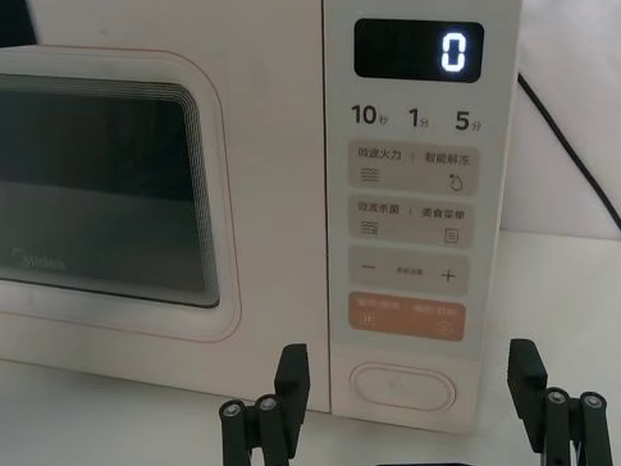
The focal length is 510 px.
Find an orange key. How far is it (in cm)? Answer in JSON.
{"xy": [410, 319], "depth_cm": 24.9}
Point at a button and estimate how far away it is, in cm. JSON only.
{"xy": [402, 388], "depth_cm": 26.7}
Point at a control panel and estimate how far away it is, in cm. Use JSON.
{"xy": [415, 187], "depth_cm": 22.3}
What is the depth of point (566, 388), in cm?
32.7
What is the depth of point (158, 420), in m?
0.295
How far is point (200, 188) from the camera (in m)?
0.248
